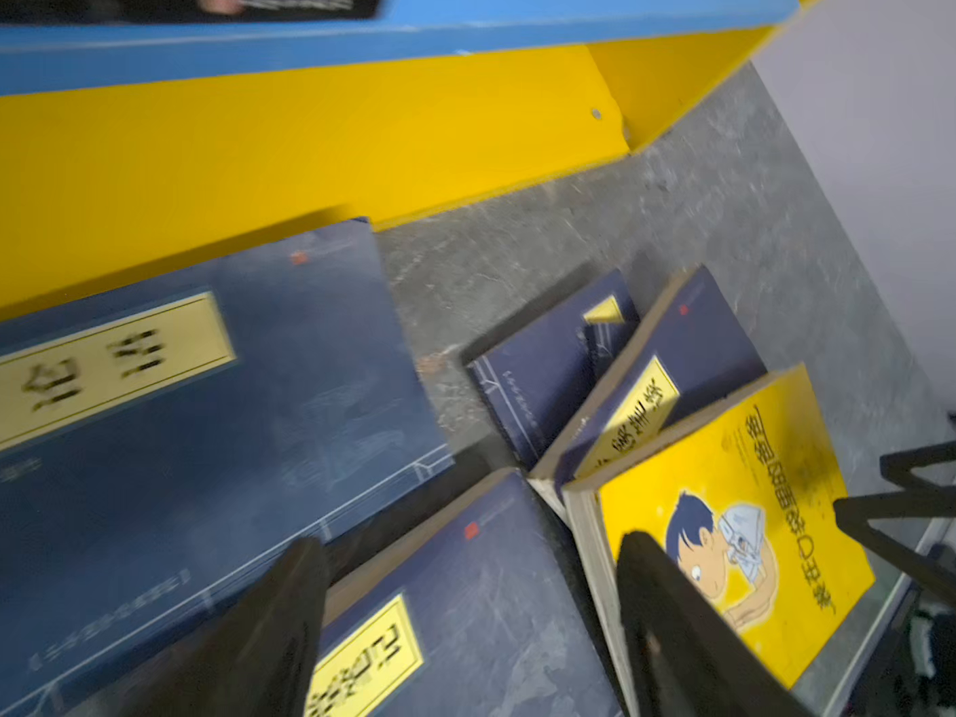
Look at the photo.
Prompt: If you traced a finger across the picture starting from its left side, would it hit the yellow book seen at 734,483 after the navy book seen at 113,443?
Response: Yes

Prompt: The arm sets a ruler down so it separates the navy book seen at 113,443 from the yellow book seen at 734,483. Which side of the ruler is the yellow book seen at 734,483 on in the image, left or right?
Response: Right

